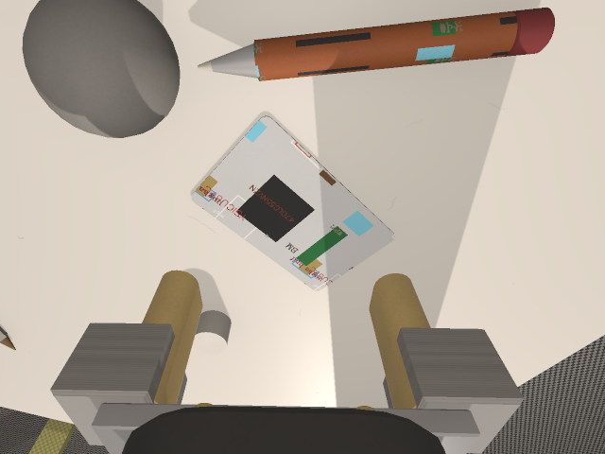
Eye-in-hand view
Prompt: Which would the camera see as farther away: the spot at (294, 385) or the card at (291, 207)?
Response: The spot at (294, 385) sits farther back.

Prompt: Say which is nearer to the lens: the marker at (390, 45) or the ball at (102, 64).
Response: The ball, I think.

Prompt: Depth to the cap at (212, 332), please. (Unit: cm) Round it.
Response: Roughly 18 cm.

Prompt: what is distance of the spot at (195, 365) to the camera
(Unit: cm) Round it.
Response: Looks like 23 cm.

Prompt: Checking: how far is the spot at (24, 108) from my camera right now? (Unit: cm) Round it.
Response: It's about 13 cm away.

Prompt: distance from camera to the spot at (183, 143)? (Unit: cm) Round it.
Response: It's roughly 14 cm from the lens.

